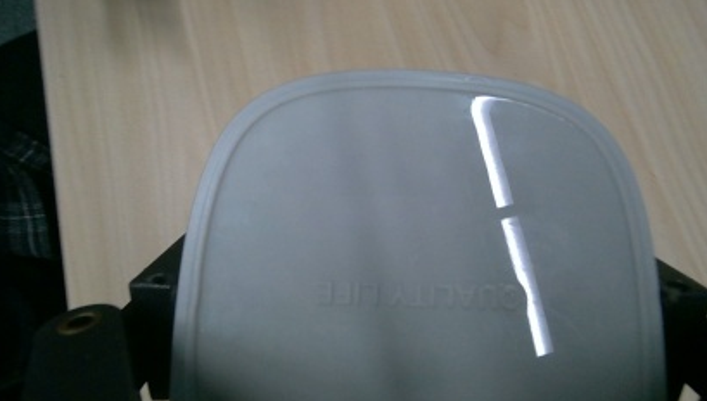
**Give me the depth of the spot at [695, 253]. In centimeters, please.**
The spot at [695, 253] sits about 17.6 centimeters away.

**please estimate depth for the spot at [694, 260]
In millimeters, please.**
The camera is 176 millimeters from the spot at [694, 260].

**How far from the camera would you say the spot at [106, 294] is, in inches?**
That's 6.9 inches.

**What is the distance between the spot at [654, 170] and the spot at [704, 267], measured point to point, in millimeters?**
Estimated: 50 millimeters.

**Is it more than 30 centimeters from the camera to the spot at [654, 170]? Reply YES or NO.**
NO

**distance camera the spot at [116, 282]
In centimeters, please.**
I'd estimate 17.7 centimeters.

